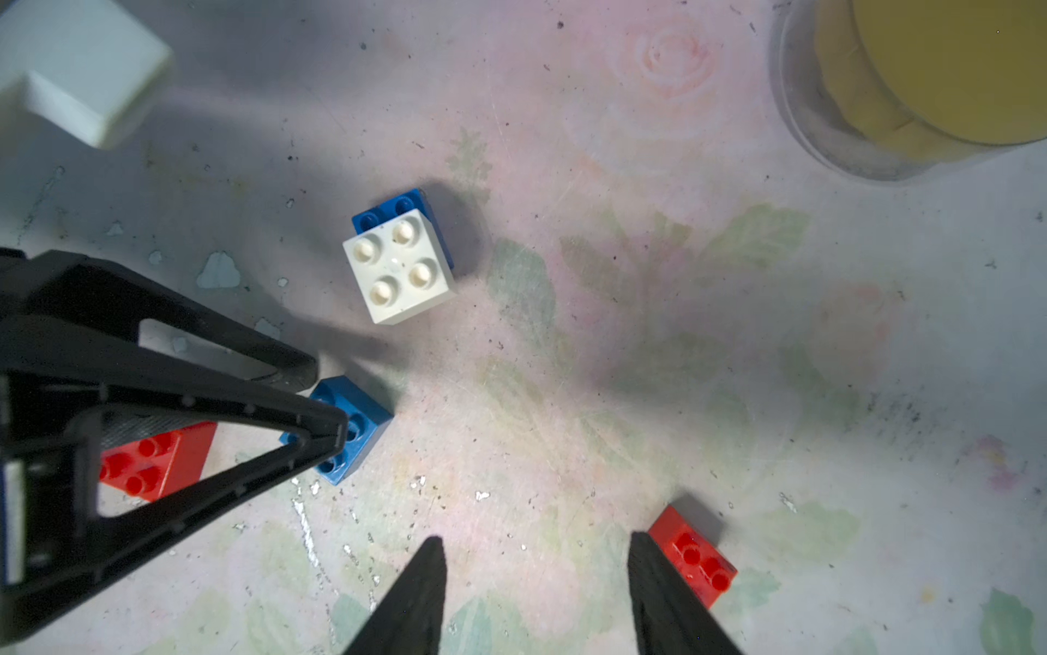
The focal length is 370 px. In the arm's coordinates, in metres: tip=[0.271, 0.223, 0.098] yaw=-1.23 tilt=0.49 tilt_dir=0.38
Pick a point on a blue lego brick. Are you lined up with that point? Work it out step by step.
Blue lego brick: pixel (336, 392)
Going straight down, the gripper lands at: (531, 451)
Offset right in the picture: about -0.086 m
Offset up in the picture: about 0.029 m
Picture right, in the arm's axes = (cos(yaw), sin(yaw)) = (cos(-1.23), sin(-1.23)) = (0.334, -0.942)
Picture up, in the arm's axes = (-sin(yaw), cos(yaw)) = (0.942, 0.334)
Move = offset right * picture right + offset up * picture up = -0.086 * (0.334, -0.942) + 0.029 * (0.942, 0.334) = (-0.001, 0.091) m
New position = tip + move = (0.271, 0.223) + (-0.001, 0.091) = (0.270, 0.314) m
Length of the move = sqrt((-0.001)^2 + 0.091^2) = 0.091 m
Lined up (within 0.02 m)? 0.091 >= 0.02, so no
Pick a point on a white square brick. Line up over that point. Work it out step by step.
White square brick: pixel (398, 260)
Going straight down, the gripper lands at: (531, 451)
Offset right in the picture: about -0.052 m
Offset up in the picture: about 0.079 m
Picture right, in the arm's axes = (cos(yaw), sin(yaw)) = (cos(-1.23), sin(-1.23)) = (0.334, -0.942)
Picture up, in the arm's axes = (-sin(yaw), cos(yaw)) = (0.942, 0.334)
Move = offset right * picture right + offset up * picture up = -0.052 * (0.334, -0.942) + 0.079 * (0.942, 0.334) = (0.057, 0.075) m
New position = tip + move = (0.271, 0.223) + (0.057, 0.075) = (0.328, 0.298) m
Length of the move = sqrt(0.057^2 + 0.075^2) = 0.094 m
Lined up already (within 0.02 m)? 0.094 >= 0.02, so no
